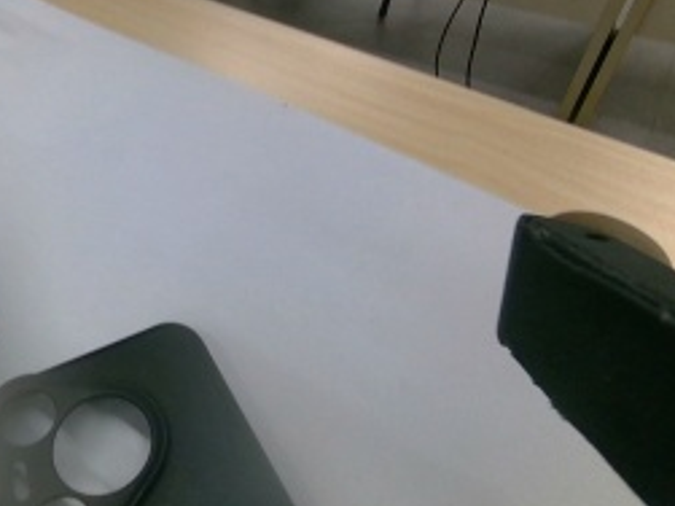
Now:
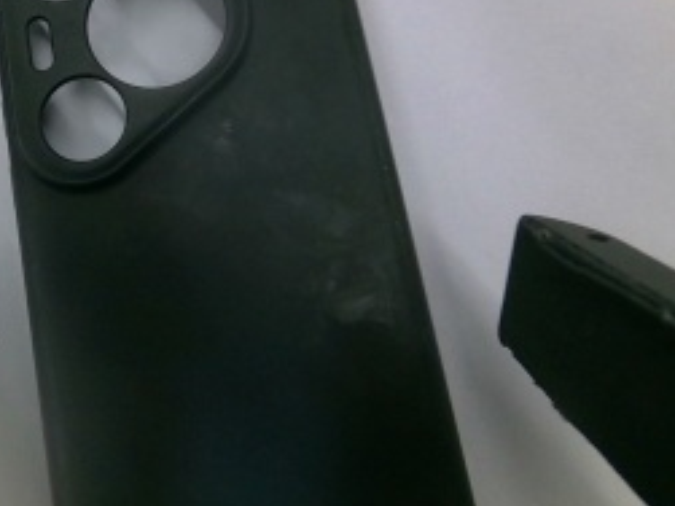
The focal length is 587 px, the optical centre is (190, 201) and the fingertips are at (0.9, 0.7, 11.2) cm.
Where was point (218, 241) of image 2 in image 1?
out of view
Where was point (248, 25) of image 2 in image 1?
[167, 430]
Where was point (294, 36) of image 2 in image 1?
[200, 431]
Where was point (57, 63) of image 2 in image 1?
[33, 492]
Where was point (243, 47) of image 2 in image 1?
[166, 447]
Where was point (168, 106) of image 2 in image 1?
[122, 505]
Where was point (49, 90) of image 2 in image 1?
out of view
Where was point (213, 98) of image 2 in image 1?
[153, 490]
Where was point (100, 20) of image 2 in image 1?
[61, 452]
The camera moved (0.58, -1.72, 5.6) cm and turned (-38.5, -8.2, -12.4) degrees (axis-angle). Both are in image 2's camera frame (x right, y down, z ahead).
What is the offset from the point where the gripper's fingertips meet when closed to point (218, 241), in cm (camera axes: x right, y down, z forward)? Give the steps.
In image 1: out of view, so can't triangulate
Estimated depth ≈ 11.4 cm
Right of the camera = (x - centre x) × depth / focal length = (218 - 190) × 11.4 / 587 = 0.5 cm
Down from the camera = (y - centre y) × depth / focal length = (241 - 201) × 11.4 / 587 = 0.8 cm
Offset = (right, down, depth) - fingertips = (0.5, 0.8, 11.4) - (0.9, 0.7, 11.2) = (-0.4, 0.1, 0.2) cm
Would closing now pinch that exact spot? yes
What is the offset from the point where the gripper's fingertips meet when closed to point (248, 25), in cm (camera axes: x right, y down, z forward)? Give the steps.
In image 1: (167, 430)
Lens distortion: small
Without the rotation = (167, 430) rotated by (38.5, 8.2, 12.4) degrees = (249, 21)
Parallax in y = 21 - 25 = -4 px, too small to triangulate
Estimated depth ≈ 11.8 cm
Right of the camera = (x - centre x) × depth / focal length = (248 - 190) × 11.8 / 587 = 1.2 cm
Down from the camera = (y - centre y) × depth / focal length = (25 - 201) × 11.8 / 587 = -3.5 cm
Offset = (right, down, depth) - fingertips = (1.2, -3.5, 11.8) - (0.9, 0.7, 11.2) = (0.3, -4.2, 0.6) cm
Would closing now pinch that exact spot? no
